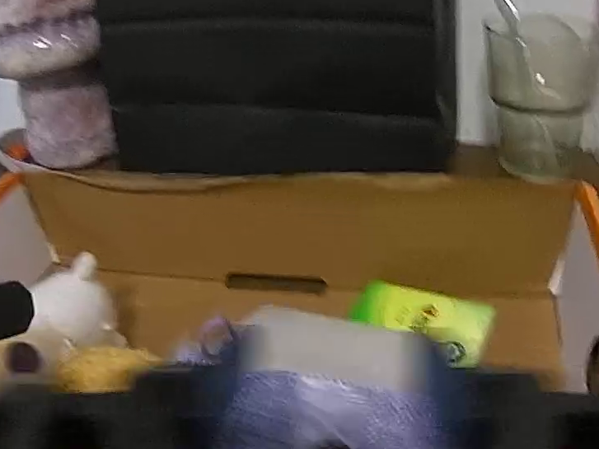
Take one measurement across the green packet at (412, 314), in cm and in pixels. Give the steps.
Real size ≈ 6.7 cm
Opposite edges: (358, 296), (488, 340)
Size in pixels = √((488 - 358)² + (340 - 296)²) = 137 px
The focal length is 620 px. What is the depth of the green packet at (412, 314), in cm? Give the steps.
Depth = focal length × real size / size in pixels = 620 × 6.7 / 137 = 30.3 cm
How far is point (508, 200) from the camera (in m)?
0.291
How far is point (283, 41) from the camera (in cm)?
39.4
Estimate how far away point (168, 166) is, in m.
0.464
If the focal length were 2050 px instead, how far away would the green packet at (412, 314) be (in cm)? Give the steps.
Depth = focal length × real size / size in pixels = 2050 × 6.7 / 137 = 100.3 cm
